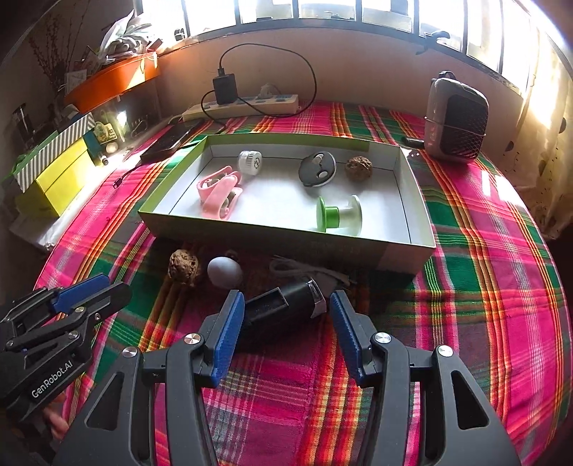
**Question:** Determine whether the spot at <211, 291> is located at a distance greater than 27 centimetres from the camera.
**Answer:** no

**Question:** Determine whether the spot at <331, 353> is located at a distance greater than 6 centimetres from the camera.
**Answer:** yes

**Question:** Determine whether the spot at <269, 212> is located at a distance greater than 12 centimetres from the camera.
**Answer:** yes

